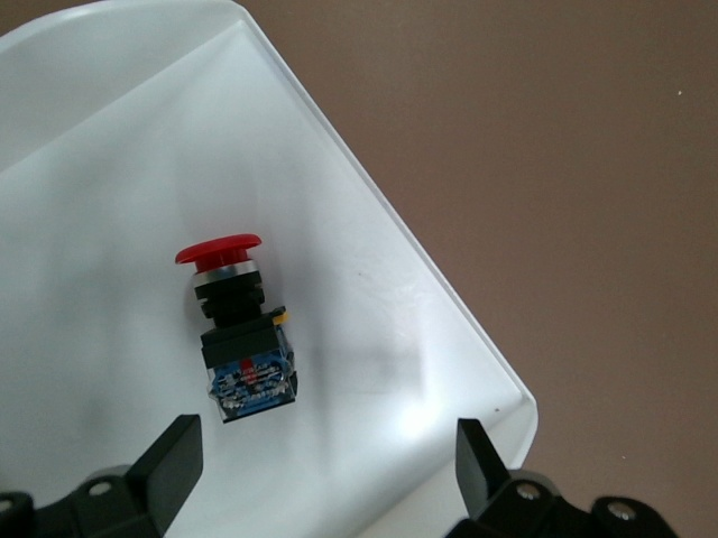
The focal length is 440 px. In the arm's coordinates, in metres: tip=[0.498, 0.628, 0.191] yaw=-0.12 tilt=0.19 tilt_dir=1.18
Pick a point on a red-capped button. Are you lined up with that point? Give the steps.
Red-capped button: pixel (226, 251)
Going straight down, the gripper lands at: (334, 395)
Error right in the picture ≈ -0.047 m
Error up in the picture ≈ 0.070 m
Picture right, in the arm's axes = (cos(yaw), sin(yaw)) = (cos(-0.12), sin(-0.12)) = (0.993, -0.120)
Picture up, in the arm's axes = (-sin(yaw), cos(yaw)) = (0.120, 0.993)
Move = error right × picture right + error up × picture up = -0.047 × (0.993, -0.120) + 0.070 × (0.120, 0.993) = (-0.038, 0.075) m
Target = tip + move = (0.498, 0.628) + (-0.038, 0.075) = (0.460, 0.703) m
Distance to move = √((-0.038)² + 0.075²) = 0.084 m
Lined up (within 0.02 m)? 0.084 ≥ 0.02, so no
